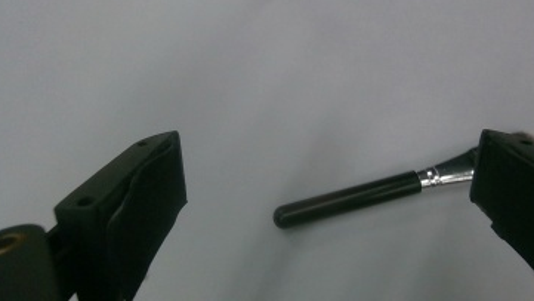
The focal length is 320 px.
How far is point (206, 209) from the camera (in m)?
0.173
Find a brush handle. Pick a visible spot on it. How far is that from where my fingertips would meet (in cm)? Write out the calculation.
Where the fingertips would meet: pixel (322, 144), depth ≈ 11.4 cm
Brush handle: pixel (364, 194), depth ≈ 15.9 cm
Forward = object depth - fingertip depth = 15.9 - 11.4 = 4.5 cm
Right of the fingertips ≈ 2.5 cm
Down from the fingertips ≈ 2.8 cm
Distance = √(forward² + right² + down²) = √(4.5² + 2.5² + 2.8²) = 5.9 cm
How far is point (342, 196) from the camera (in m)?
0.160
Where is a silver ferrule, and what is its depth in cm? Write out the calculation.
Position in the image: (451, 171)
Edges: (446, 161), (455, 183)
Size in the image = √((455 - 446)² + (183 - 161)²) = 24 px
Physical size ≈ 1.2 cm
Distance from the camera = focal length × physical size / size in the image = 320 × 1.2 / 24 = 16.0 cm
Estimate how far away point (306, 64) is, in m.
0.198
